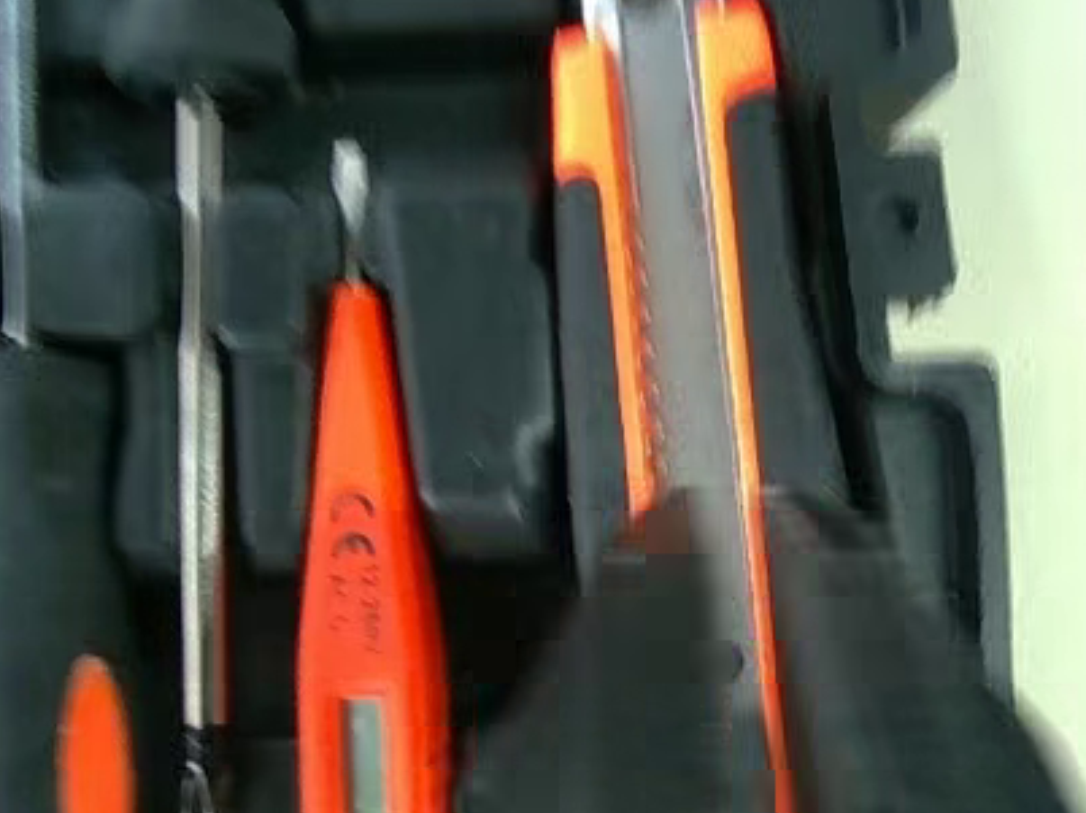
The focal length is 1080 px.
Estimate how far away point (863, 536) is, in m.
0.09
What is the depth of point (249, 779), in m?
0.13
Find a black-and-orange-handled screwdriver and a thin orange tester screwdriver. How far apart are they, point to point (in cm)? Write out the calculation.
Black-and-orange-handled screwdriver: pixel (33, 765), depth ≈ 11.8 cm
Thin orange tester screwdriver: pixel (368, 682), depth ≈ 12.3 cm
Offset across the image ≈ 3.7 cm
Depth offset = 12.3 - 11.8 = 0.5 cm
Total distance = √(offset across the image² + depth offset²) = √(3.7² + 0.5²) = 3.7 cm
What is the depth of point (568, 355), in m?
0.13
